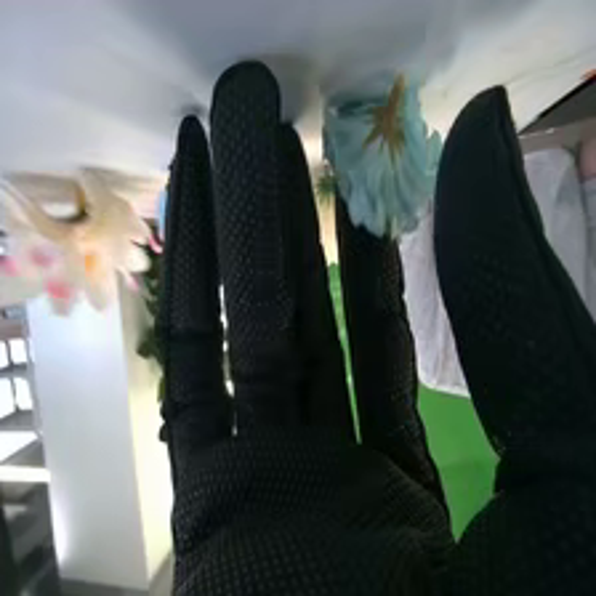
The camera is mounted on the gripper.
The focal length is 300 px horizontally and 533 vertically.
[request] Could you estimate how far the point at (493,49) is from the camera?
[reply] 0.111 meters
[request] What depth does the camera see the point at (546,67) at?
[reply] 0.136 meters
[request] is the camera less than 0.2 meters away from the point at (235,57)
(Y/N)
[reply] Y
